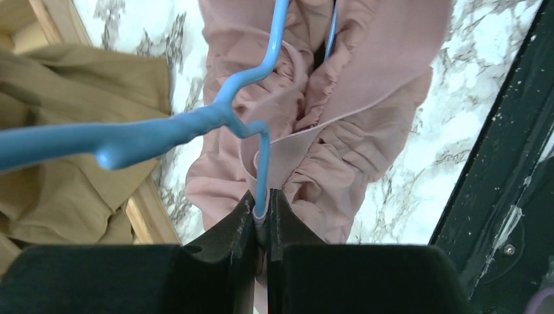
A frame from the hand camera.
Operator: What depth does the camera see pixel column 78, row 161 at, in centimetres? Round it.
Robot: 32 centimetres
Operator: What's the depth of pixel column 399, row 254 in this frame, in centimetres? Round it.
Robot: 3 centimetres
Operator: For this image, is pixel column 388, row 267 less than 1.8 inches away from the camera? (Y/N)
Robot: Y
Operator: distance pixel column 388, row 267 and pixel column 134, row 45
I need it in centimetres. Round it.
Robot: 41 centimetres
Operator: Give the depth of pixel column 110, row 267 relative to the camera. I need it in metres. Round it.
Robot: 0.03 metres
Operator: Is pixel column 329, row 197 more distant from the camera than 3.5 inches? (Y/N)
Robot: Y
